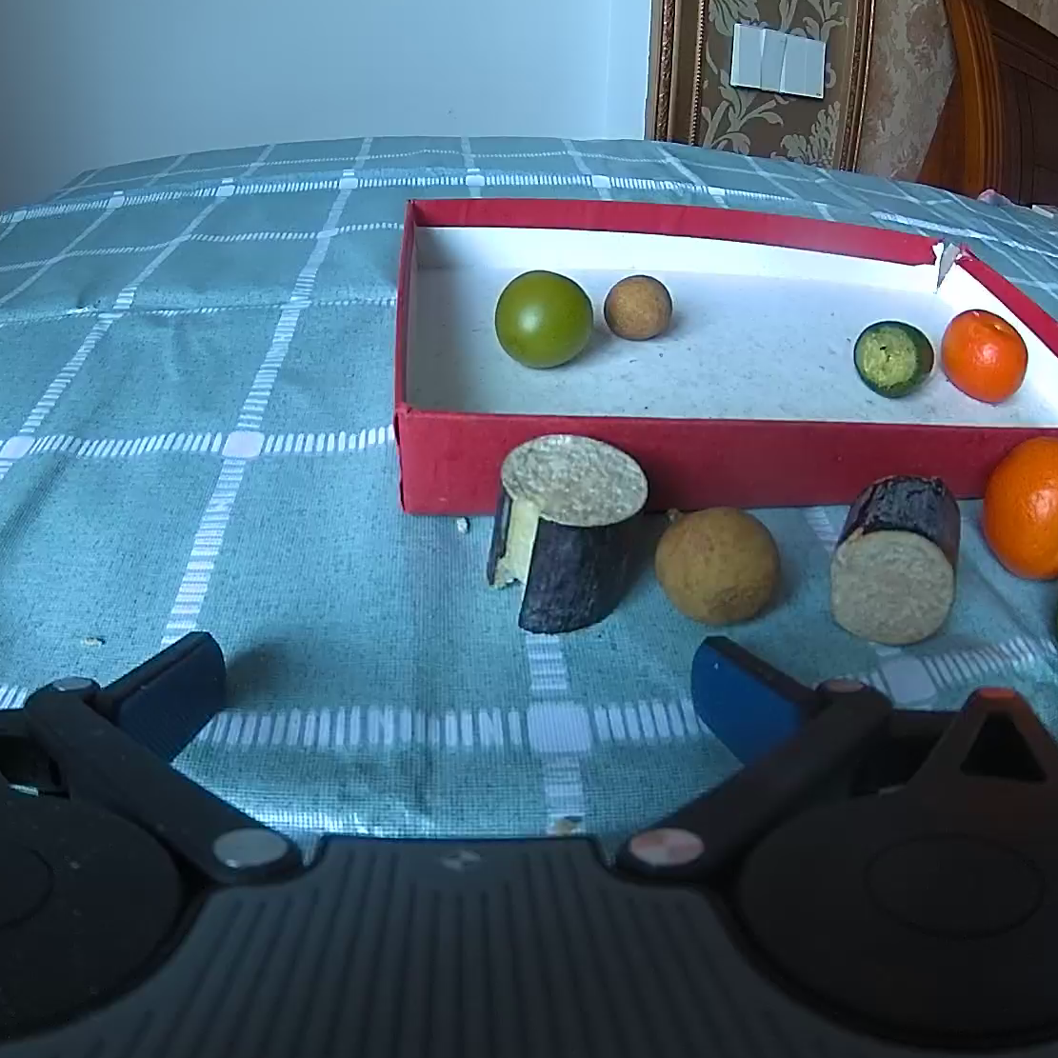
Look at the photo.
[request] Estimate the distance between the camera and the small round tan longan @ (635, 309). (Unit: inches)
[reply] 10.1 inches.
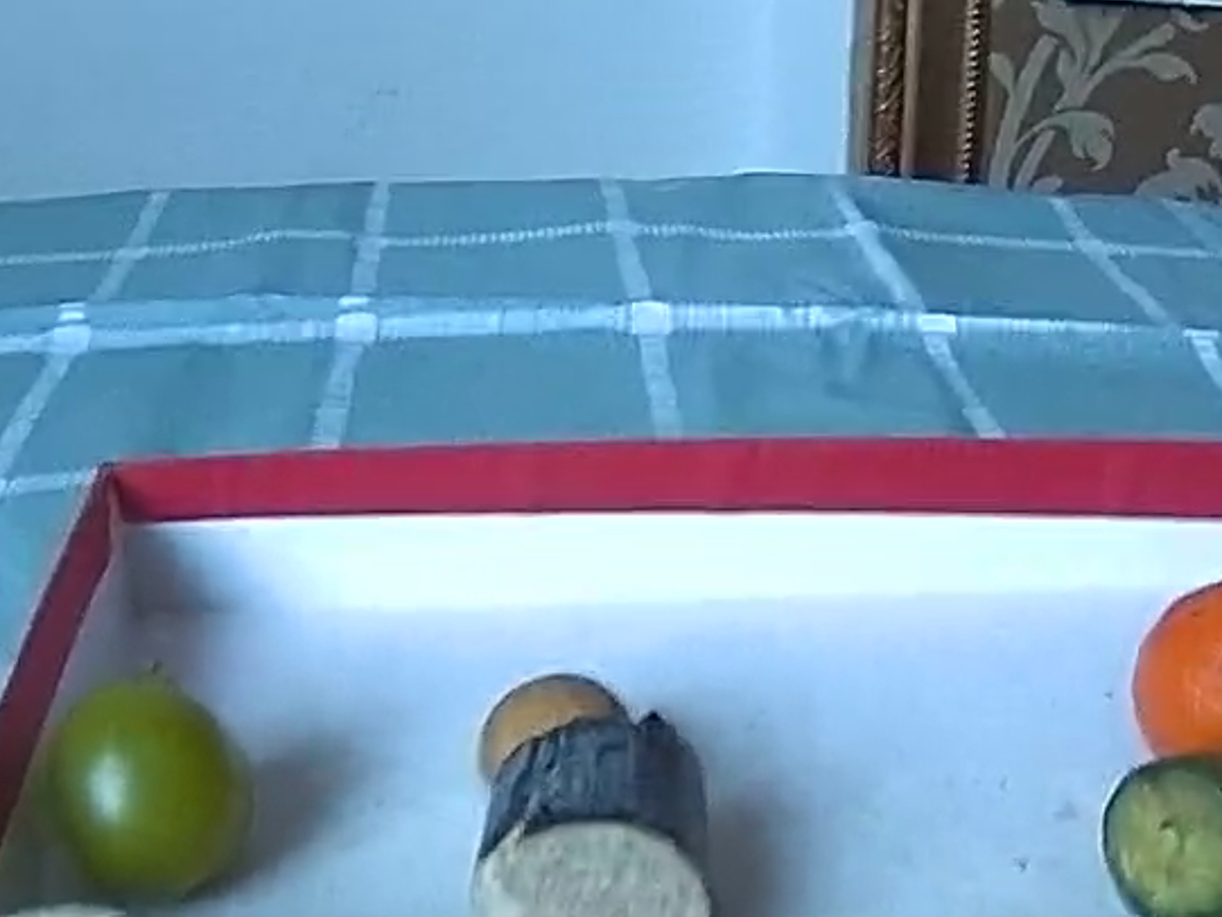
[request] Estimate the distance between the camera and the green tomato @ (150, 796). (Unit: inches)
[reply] 10.1 inches.
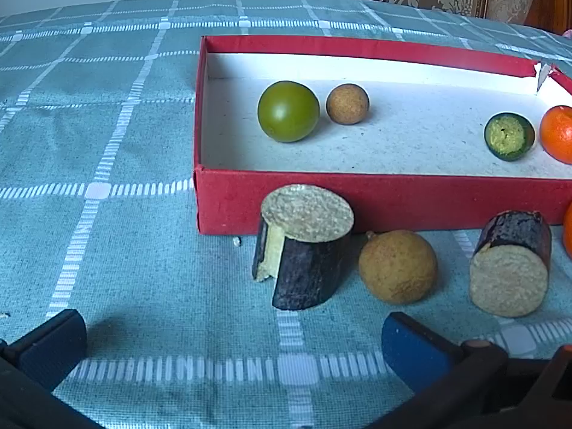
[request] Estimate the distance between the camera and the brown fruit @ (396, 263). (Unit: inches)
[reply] 6.0 inches.
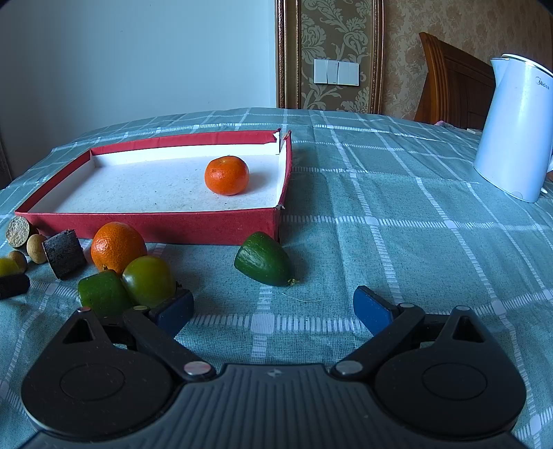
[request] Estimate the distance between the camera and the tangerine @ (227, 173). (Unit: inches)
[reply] 9.3 inches.
